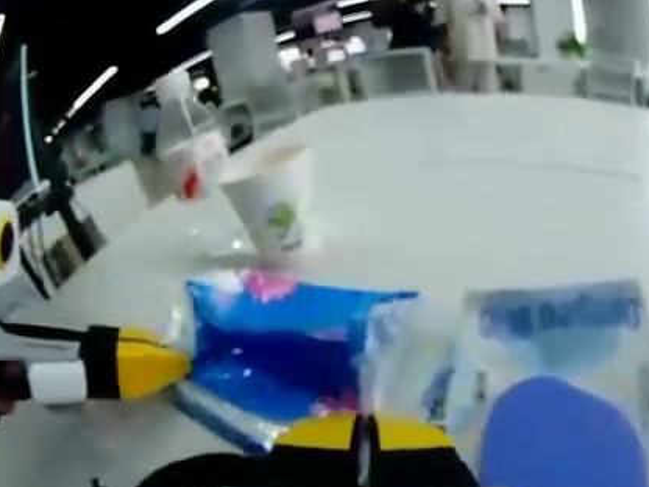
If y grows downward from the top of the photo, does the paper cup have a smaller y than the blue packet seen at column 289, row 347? Yes
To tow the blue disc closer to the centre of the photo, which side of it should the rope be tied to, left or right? Left
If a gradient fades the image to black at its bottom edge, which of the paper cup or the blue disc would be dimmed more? The blue disc
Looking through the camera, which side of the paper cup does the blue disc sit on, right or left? Right
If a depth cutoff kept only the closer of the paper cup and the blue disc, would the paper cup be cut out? Yes
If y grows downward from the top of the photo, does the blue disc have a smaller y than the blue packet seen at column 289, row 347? No
